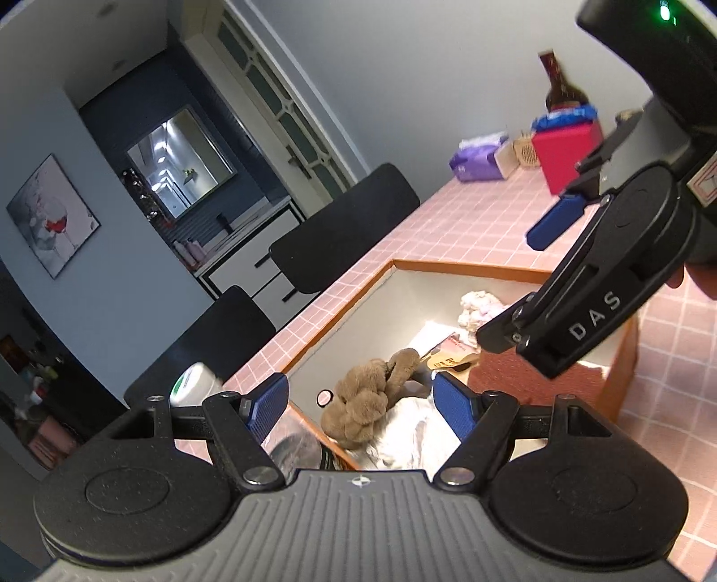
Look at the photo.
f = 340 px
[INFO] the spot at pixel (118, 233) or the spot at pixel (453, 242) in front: The spot at pixel (453, 242)
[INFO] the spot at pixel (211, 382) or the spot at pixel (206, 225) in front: The spot at pixel (211, 382)
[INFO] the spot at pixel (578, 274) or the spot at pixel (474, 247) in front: The spot at pixel (578, 274)
